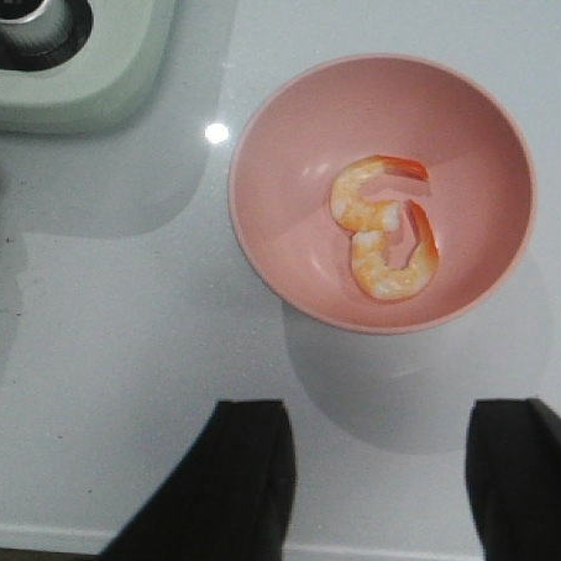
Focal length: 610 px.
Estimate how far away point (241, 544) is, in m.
0.076
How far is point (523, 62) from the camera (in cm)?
36.2
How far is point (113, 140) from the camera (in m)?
0.338
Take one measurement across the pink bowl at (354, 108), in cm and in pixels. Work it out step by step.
Physical size ≈ 13.5 cm
Opposite edges: (229, 194), (534, 194)
Apparent size = 534 - 229 = 305 px
